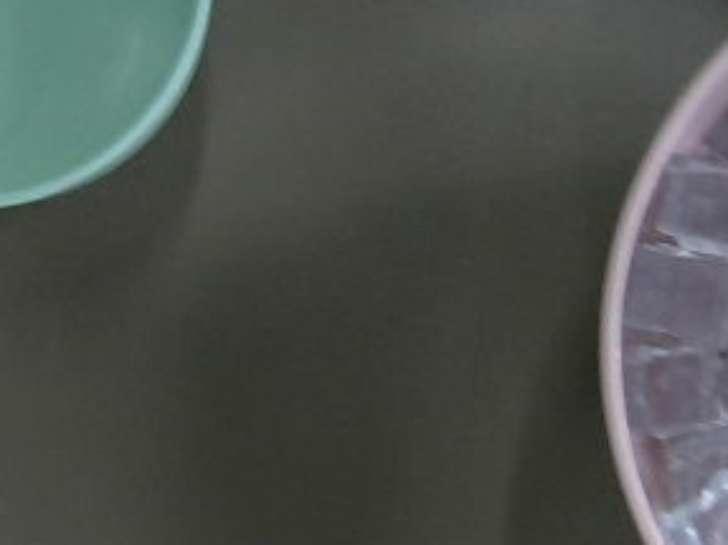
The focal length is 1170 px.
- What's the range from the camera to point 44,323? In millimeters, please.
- Roughly 366 mm.
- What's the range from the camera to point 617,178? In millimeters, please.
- Roughly 361 mm.
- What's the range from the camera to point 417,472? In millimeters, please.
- Roughly 355 mm.
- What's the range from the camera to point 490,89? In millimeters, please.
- Roughly 366 mm.
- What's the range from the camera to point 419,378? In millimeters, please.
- Roughly 358 mm.
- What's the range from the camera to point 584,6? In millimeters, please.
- Roughly 367 mm.
